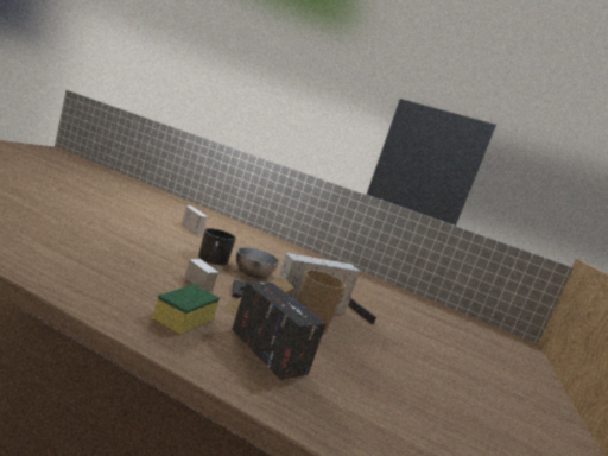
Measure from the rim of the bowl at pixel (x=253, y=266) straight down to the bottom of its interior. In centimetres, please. 3.8 cm
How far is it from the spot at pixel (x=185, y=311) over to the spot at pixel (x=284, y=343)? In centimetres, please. 14.9 cm
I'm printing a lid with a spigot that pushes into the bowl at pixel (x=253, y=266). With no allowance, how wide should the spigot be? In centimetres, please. 9.7 cm
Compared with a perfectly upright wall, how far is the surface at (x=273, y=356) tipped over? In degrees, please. 0 deg
